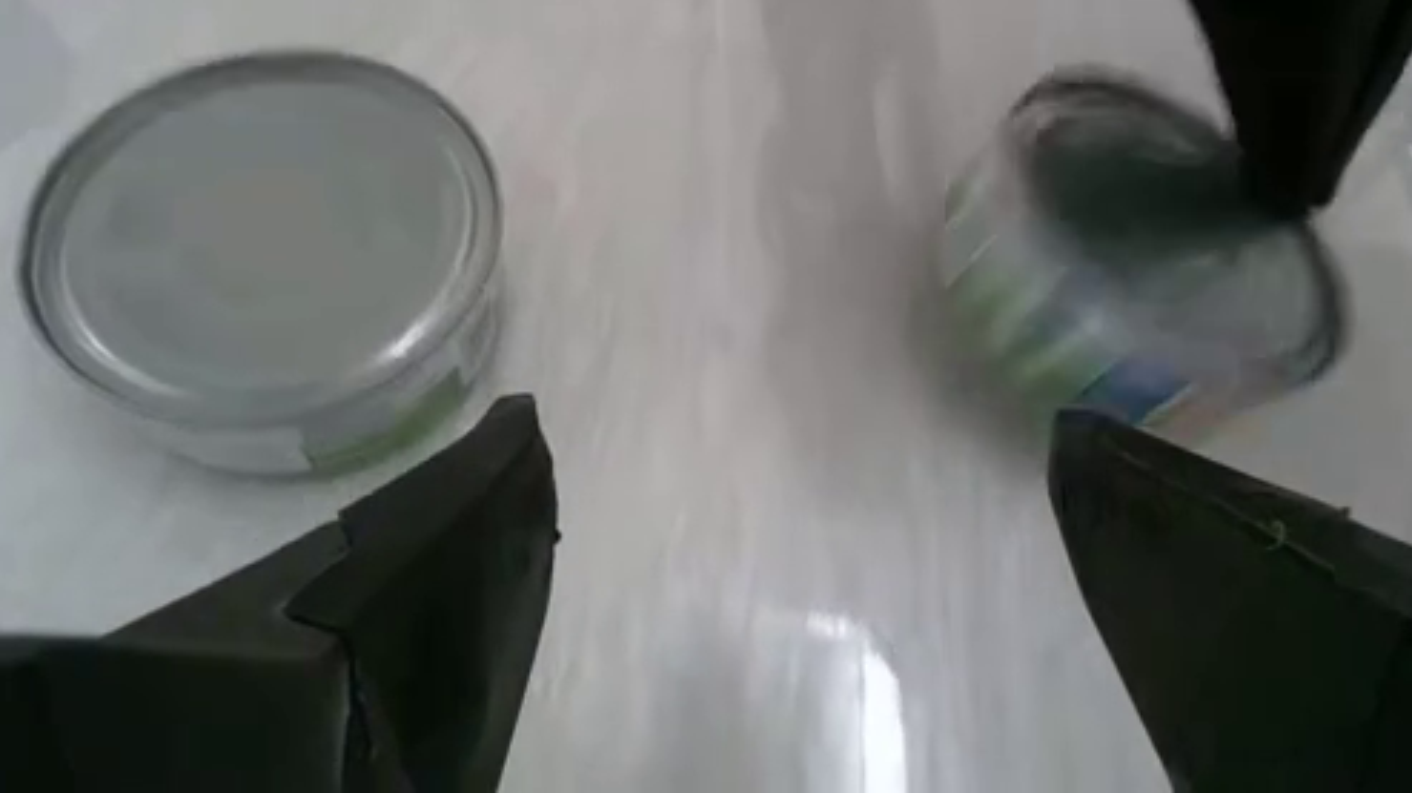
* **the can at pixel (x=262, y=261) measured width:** 0.08 m.
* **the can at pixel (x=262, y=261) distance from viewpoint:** 0.17 m.
